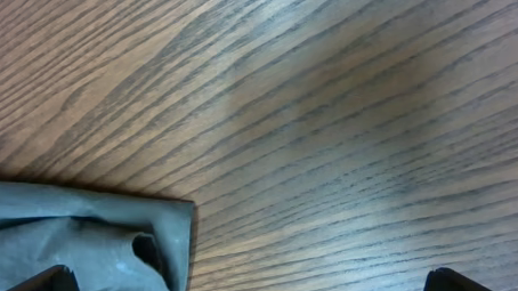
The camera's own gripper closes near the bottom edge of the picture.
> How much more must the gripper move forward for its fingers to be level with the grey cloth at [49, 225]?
0.11 m
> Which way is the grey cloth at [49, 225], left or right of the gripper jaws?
Left
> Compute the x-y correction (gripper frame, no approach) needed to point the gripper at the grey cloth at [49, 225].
0.12 m to the left / 0.06 m down
